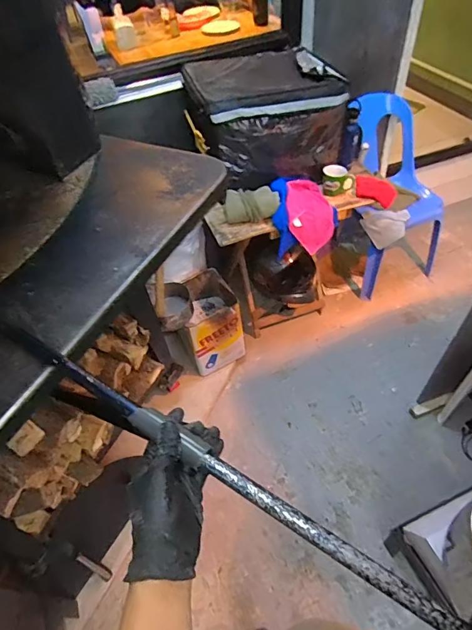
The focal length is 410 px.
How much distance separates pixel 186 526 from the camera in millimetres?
392

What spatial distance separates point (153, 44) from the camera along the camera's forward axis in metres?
2.049

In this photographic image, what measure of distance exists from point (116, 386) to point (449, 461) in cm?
120.6

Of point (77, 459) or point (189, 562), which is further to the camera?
point (77, 459)

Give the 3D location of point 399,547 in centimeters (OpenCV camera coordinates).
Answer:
(53.9, 76.6, 134.9)

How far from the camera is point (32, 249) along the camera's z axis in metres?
0.684

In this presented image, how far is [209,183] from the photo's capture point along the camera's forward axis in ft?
2.507

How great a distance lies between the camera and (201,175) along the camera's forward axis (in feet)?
2.588

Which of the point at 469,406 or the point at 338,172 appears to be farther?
the point at 469,406

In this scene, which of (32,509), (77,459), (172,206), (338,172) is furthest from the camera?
(338,172)

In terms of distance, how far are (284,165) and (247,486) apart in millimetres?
1269

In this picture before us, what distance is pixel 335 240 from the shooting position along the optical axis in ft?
6.830

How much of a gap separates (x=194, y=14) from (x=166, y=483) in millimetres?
2730

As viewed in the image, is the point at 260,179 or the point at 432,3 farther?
the point at 432,3

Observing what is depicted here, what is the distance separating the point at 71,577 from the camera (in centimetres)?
123.3

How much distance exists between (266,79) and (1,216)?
42.73 inches

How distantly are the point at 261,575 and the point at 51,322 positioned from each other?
3.848 ft

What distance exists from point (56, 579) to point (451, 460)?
1375 millimetres

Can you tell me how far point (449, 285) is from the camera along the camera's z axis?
7.020ft

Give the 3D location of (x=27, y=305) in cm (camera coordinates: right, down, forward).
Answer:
(-30.6, -1.4, 60.0)

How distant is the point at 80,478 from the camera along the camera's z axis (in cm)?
123.0

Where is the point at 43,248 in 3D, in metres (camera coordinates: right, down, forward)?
(-0.323, -0.112, 0.688)

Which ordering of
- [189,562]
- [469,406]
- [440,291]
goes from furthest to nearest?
[440,291] → [469,406] → [189,562]
